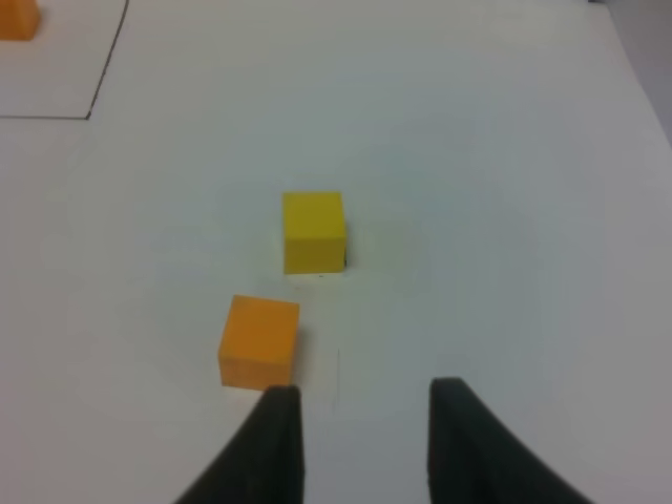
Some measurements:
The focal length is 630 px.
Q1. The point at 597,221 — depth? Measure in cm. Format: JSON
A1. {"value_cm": 47.4}

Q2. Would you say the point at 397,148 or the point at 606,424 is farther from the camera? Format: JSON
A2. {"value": "point at 397,148"}

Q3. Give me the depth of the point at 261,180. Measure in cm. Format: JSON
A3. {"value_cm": 48.4}

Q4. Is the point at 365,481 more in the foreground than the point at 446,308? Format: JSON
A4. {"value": true}

